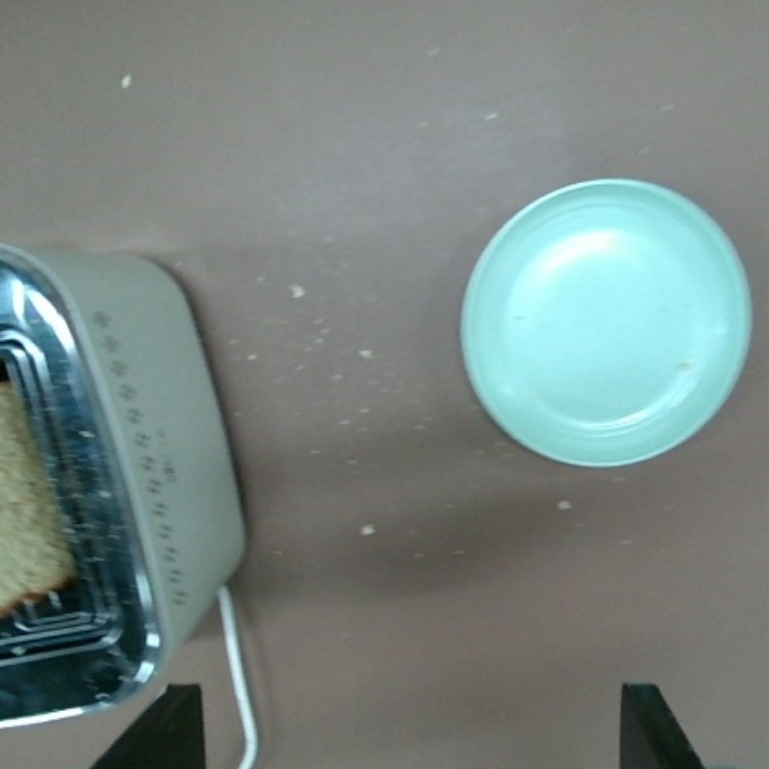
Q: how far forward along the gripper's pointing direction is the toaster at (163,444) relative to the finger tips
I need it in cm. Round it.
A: Still 24 cm.
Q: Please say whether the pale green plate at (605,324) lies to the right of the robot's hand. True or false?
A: True
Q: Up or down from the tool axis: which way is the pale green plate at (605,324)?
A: You'd move up.
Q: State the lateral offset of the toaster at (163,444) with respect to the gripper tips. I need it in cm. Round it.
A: 16 cm left.
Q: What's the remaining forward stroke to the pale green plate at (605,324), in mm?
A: The pale green plate at (605,324): 357 mm.
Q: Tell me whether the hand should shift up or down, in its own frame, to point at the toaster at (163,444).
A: You'd move up.
